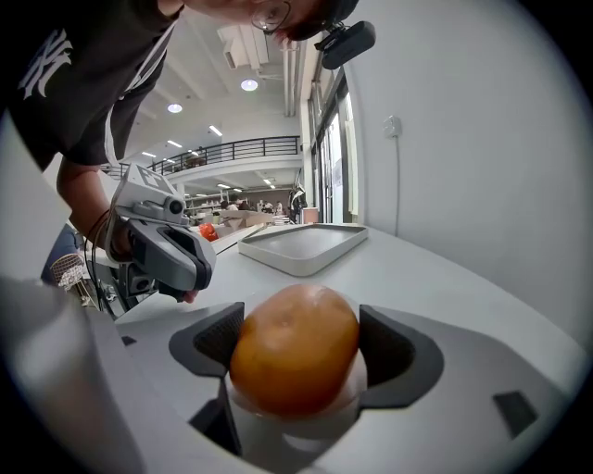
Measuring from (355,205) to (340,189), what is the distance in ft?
1.556

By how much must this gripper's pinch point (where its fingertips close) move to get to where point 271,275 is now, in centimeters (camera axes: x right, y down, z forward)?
(-4.7, 2.5, 15.8)

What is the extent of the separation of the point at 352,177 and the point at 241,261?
74.33 inches

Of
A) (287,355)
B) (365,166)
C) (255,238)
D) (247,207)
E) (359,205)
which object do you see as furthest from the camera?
(247,207)

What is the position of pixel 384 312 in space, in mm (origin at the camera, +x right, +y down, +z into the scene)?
(56, 50, 76)

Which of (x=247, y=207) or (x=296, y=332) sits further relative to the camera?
(x=247, y=207)

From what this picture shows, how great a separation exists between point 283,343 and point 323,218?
3301 mm

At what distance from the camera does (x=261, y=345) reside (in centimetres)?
6.6

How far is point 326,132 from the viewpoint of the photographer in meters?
2.423

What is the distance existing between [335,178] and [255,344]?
8.329ft

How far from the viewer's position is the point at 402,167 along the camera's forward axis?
1.649 ft

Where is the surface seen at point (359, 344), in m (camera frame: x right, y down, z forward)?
(0.045, 0.082, 0.084)

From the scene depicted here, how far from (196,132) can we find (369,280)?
694.4cm

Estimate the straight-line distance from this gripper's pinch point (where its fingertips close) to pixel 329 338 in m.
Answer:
0.045

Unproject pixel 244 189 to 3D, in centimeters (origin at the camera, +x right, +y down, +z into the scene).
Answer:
(-221.1, -188.1, 528.8)

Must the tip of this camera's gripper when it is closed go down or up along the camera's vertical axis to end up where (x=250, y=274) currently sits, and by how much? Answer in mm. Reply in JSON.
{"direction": "down", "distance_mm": 27}

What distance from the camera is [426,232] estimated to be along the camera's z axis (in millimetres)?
410

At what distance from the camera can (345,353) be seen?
0.068 m

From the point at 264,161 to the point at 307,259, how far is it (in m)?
5.217

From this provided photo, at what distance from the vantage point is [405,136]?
1.448ft

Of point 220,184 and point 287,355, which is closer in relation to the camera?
point 287,355

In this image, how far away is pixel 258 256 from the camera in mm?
324

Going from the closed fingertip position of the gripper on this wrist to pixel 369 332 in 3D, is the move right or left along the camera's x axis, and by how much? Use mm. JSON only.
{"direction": "right", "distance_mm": 55}

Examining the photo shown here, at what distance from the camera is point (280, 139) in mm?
4432

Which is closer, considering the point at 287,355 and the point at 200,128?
the point at 287,355

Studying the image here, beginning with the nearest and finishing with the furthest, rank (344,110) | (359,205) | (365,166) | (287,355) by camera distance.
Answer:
(287,355) → (365,166) → (359,205) → (344,110)

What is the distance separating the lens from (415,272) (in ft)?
0.773
